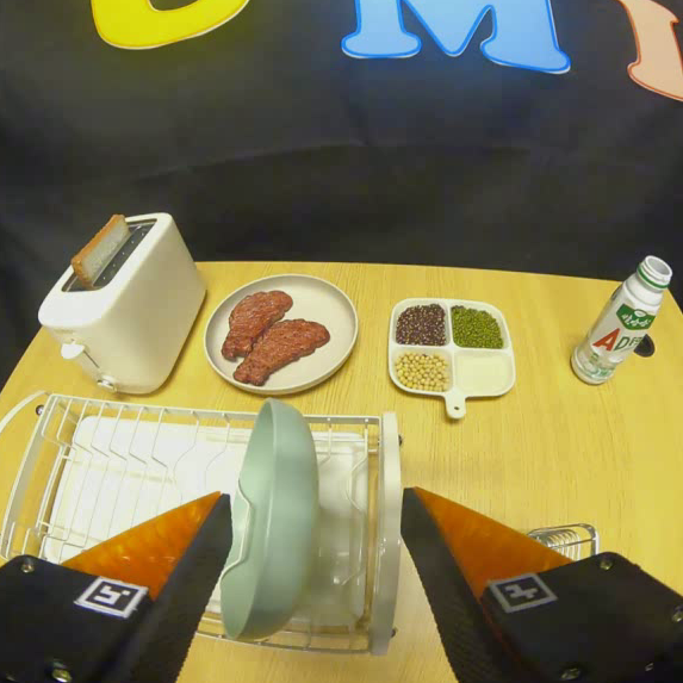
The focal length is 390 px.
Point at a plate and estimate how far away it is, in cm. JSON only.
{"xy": [318, 302], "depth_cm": 53.3}
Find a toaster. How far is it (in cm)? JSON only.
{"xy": [117, 323], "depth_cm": 37.3}
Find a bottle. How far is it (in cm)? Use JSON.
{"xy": [621, 326], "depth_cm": 32.4}
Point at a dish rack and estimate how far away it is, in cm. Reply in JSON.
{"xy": [123, 460], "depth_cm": 38.9}
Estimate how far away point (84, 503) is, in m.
0.349
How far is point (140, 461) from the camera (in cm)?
38.8
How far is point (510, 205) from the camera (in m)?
0.563
